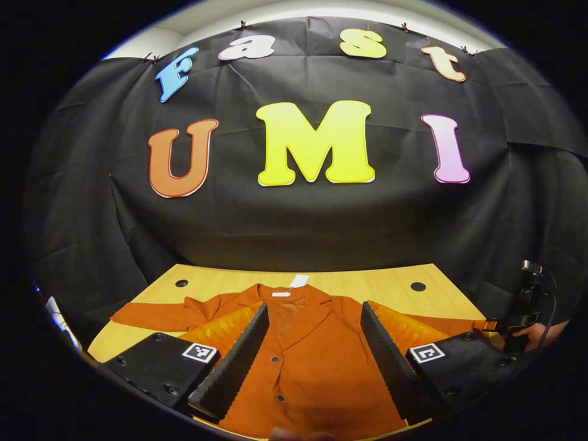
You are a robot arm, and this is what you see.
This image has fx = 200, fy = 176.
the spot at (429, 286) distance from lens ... 48.0 cm
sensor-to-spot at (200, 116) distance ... 53.2 cm
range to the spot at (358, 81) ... 44.7 cm
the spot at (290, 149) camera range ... 52.7 cm
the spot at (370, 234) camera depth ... 58.4 cm
